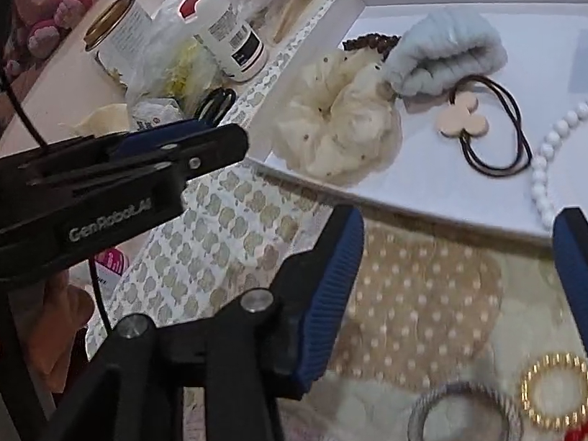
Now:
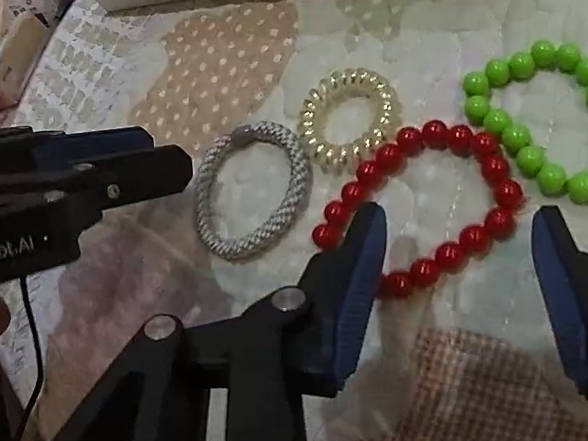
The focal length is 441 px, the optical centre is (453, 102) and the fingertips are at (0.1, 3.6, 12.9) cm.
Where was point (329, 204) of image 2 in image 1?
out of view
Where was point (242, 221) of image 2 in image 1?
out of view
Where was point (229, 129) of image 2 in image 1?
[441, 377]
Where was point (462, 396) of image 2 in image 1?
out of view
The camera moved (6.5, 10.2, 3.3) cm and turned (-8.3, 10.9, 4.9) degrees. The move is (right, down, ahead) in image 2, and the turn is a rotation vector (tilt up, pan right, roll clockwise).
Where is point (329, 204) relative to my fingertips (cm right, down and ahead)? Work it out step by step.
Match in image 1: out of view, so can't triangulate
Depth ≈ 14.5 cm
Right of the camera ≈ -4.3 cm
Down from the camera ≈ 3.5 cm
From the fingertips = (right, down, depth) - fingertips = (-4.3, 3.5, 14.5) - (0.1, 3.6, 12.9) = (-4.4, -0.1, 1.6) cm
Would closing now pinch that exact spot? no
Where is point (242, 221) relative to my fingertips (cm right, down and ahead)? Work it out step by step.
Match in image 1: out of view, so can't triangulate
Depth ≈ 15.7 cm
Right of the camera ≈ -8.4 cm
Down from the camera ≈ 4.7 cm
From the fingertips = (right, down, depth) - fingertips = (-8.4, 4.7, 15.7) - (0.1, 3.6, 12.9) = (-8.5, 1.1, 2.8) cm
Would closing now pinch that exact spot? no
